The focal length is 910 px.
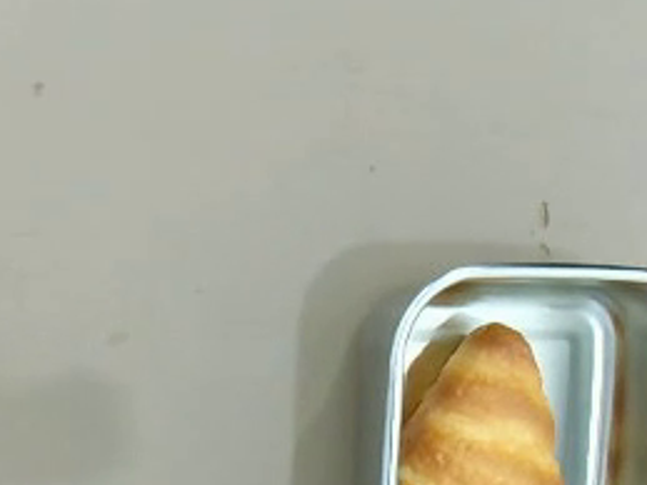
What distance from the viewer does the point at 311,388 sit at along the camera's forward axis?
0.313 metres

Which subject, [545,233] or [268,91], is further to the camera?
[545,233]

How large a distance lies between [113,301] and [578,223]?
17.9 cm

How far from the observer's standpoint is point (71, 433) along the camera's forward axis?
28.8cm

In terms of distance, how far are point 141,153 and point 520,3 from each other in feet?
0.513

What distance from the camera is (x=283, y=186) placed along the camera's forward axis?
311 millimetres

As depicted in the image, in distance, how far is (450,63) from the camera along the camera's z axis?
330 mm

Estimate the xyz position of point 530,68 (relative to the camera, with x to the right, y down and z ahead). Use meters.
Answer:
(0.080, -0.068, 0.340)

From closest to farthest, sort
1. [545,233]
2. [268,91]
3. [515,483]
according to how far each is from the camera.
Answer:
[515,483], [268,91], [545,233]

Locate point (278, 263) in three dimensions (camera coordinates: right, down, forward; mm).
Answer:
(-15, 7, 310)

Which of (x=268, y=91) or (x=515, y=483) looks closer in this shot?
(x=515, y=483)

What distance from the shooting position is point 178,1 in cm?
30.0

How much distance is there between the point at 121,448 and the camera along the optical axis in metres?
0.293

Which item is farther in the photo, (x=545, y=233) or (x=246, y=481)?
(x=545, y=233)

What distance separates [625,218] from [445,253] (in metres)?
0.082

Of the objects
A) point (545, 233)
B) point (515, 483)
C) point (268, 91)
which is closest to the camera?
point (515, 483)

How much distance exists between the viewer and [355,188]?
0.318m

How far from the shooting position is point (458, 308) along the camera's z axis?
12.91 inches

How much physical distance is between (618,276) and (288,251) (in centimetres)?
11.3

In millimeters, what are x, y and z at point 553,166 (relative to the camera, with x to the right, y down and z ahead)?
(88, -31, 342)

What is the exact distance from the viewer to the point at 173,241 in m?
0.299

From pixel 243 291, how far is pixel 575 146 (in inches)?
5.63

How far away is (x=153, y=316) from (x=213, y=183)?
49 millimetres
